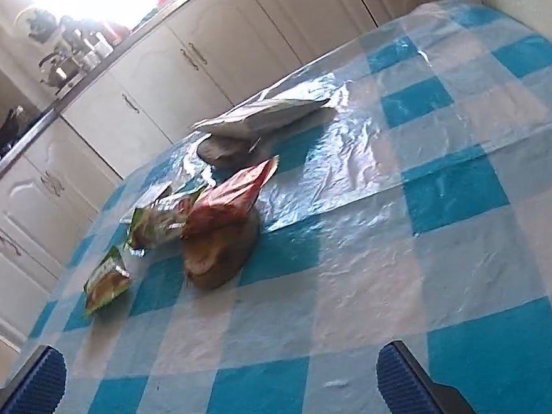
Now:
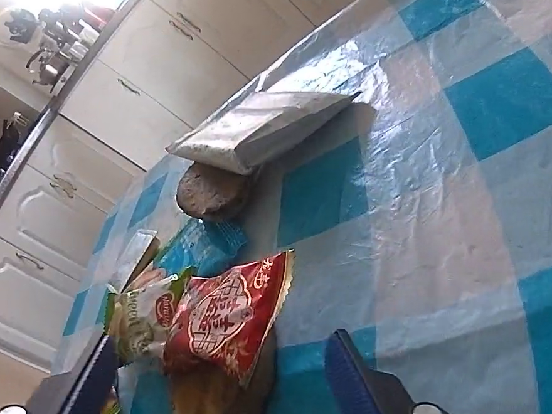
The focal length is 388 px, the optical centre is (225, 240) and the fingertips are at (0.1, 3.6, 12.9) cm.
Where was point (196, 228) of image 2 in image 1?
[205, 174]
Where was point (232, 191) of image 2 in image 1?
[236, 148]
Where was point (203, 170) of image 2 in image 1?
[217, 139]
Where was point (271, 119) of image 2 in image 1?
[272, 106]
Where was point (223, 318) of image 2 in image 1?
[232, 189]
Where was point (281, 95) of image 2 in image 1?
[278, 100]
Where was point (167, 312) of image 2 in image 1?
[186, 207]
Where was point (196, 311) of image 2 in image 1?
[212, 193]
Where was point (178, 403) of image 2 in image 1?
[190, 254]
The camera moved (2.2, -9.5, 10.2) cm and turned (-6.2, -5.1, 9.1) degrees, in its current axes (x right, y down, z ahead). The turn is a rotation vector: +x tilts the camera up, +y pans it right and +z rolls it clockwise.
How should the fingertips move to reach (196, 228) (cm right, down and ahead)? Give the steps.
In image 1: (205, 174)
Lens distortion: small
Without the rotation = (205, 174) rotated by (6.2, 5.1, -9.1) degrees = (226, 131)
Parallax in y = 131 - 228 = -97 px
Pixels from centre = 131 - 240 = -109 px
Depth = (focal length × move down - pixels from centre × move ahead) / parallax = (388 × (-9.5) - (-109) × 10.2) / (-97) = (-3686 - (-1111.8)) / (-97) = -2574.2 / (-97) = 26.5 cm
Right of the camera = (x - centre x) × depth / focal length = (196 - 225) × 26.5 / 388 = -2.0 cm
Down from the camera = (y - centre y) × depth / focal length = (228 - 240) × 26.5 / 388 = -0.8 cm
Offset = (right, down, depth) - fingertips = (-2.0, -0.8, 26.5) - (0.1, 3.6, 12.9) = (-2.1, -4.4, 13.6) cm
Would closing now pinch that exact spot? no
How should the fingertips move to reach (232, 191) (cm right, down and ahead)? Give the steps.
In image 1: (236, 148)
Lens distortion: small
Without the rotation = (236, 148) rotated by (6.2, 5.1, -9.1) degrees = (253, 98)
Parallax in y = 98 - 191 = -93 px
Pixels from centre = 98 - 240 = -142 px
Depth = (focal length × move down - pixels from centre × move ahead) / parallax = (388 × (-9.5) - (-142) × 10.2) / (-93) = (-3686 - (-1448.4)) / (-93) = -2237.6 / (-93) = 24.1 cm
Right of the camera = (x - centre x) × depth / focal length = (232 - 225) × 24.1 / 388 = 0.4 cm
Down from the camera = (y - centre y) × depth / focal length = (191 - 240) × 24.1 / 388 = -3.0 cm
Offset = (right, down, depth) - fingertips = (0.4, -3.0, 24.1) - (0.1, 3.6, 12.9) = (0.3, -6.6, 11.2) cm
Would closing now pinch that exact spot? no
